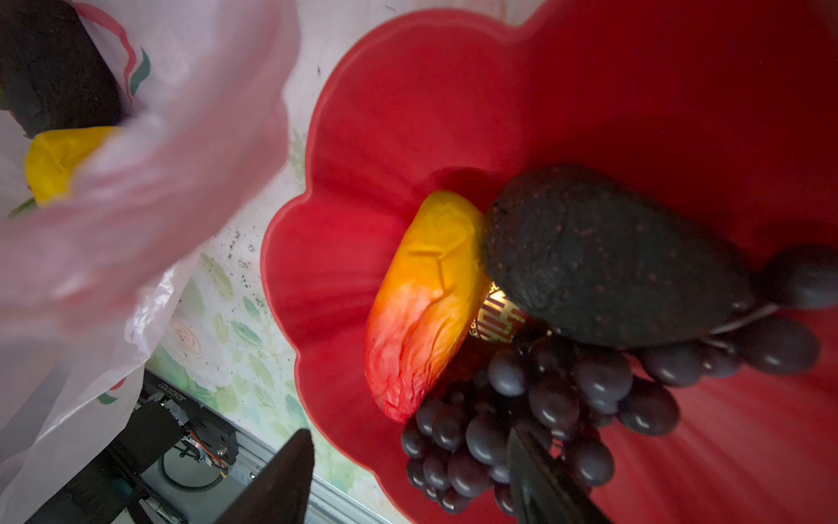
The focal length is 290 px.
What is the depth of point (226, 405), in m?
0.337
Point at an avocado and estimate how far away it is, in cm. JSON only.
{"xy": [602, 259], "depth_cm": 8.3}
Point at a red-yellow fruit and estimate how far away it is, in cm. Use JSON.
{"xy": [426, 308], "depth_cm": 12.7}
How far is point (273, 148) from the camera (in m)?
0.176
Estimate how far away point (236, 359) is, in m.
0.288
